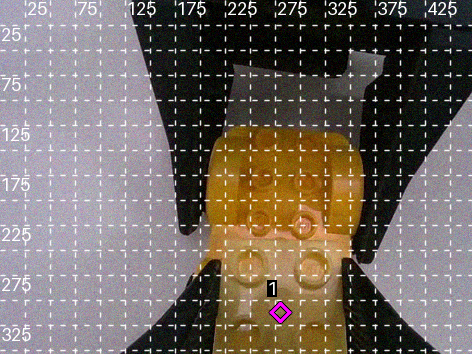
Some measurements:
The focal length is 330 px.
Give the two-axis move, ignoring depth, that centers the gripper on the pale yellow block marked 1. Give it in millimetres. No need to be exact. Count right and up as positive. (1, -3)
